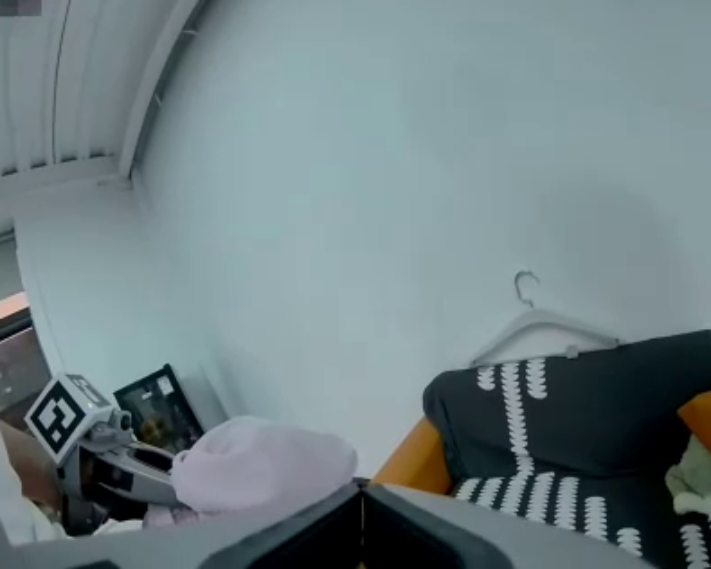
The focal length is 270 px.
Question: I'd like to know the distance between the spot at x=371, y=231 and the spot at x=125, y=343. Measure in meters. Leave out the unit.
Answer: 1.862

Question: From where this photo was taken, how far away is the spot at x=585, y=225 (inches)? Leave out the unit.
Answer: 18.3

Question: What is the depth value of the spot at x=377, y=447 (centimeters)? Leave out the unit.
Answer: 96.0

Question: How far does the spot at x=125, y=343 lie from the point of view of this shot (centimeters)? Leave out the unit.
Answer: 153.3

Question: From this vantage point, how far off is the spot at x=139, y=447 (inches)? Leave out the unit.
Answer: 8.7

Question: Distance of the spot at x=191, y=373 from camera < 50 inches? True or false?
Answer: false

